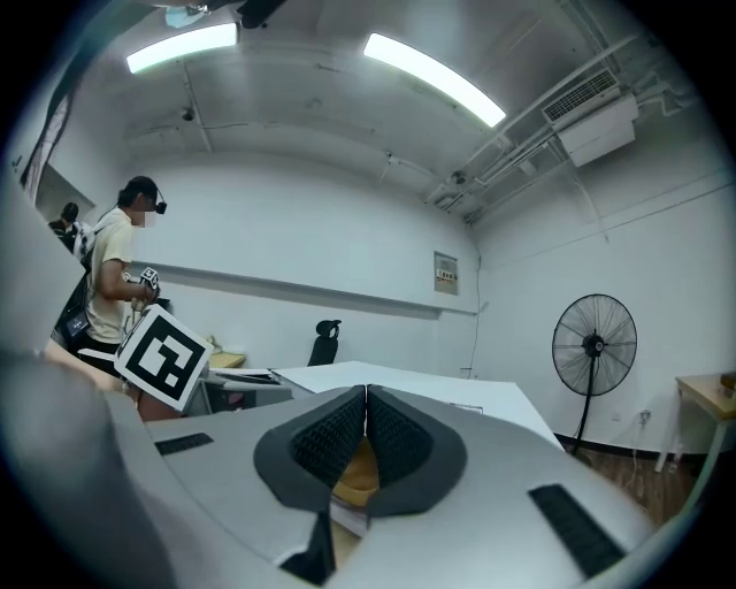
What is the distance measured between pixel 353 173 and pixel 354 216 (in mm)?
691

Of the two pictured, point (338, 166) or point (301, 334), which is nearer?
point (301, 334)

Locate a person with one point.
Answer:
(115, 287)

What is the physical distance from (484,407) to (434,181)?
8.616ft

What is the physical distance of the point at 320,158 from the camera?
1.774 meters

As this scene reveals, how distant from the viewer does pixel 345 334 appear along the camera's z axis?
1.806m

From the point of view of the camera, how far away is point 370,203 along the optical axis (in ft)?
6.503

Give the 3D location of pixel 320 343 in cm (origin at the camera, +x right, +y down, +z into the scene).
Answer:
(-44.0, 42.5, 154.5)

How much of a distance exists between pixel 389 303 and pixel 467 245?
166.2 cm

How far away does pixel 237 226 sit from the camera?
4.736 feet

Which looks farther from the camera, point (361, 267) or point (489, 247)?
point (489, 247)

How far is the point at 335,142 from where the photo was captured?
5.141ft

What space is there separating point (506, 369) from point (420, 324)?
131.3cm

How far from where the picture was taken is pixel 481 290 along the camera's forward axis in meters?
2.373

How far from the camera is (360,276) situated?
1.811m

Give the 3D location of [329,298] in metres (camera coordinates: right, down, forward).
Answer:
(-0.404, 0.013, 1.800)

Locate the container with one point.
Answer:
(359, 471)

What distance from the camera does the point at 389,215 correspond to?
2044 millimetres

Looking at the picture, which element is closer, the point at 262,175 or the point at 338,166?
the point at 262,175
